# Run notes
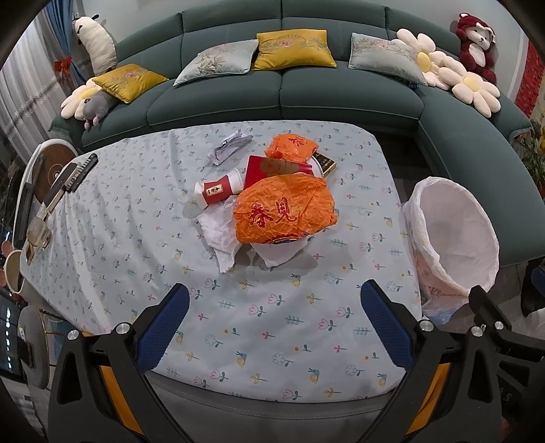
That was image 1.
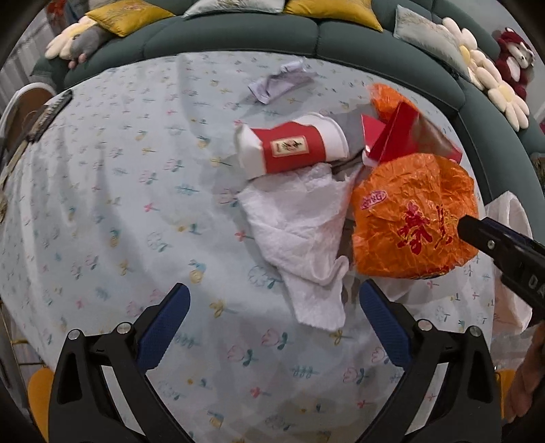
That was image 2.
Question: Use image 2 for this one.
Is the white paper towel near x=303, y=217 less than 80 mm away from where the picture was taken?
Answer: no

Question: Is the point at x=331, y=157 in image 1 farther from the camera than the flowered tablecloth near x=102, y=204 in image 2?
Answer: yes

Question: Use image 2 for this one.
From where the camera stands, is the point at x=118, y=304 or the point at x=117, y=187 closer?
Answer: point at x=118, y=304

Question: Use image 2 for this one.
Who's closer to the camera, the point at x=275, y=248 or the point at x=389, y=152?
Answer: point at x=389, y=152

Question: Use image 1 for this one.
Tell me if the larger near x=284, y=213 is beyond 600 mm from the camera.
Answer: no

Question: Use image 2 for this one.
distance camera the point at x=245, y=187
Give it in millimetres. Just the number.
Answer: 190

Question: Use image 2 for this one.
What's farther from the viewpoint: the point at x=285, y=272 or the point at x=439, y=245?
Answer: point at x=285, y=272

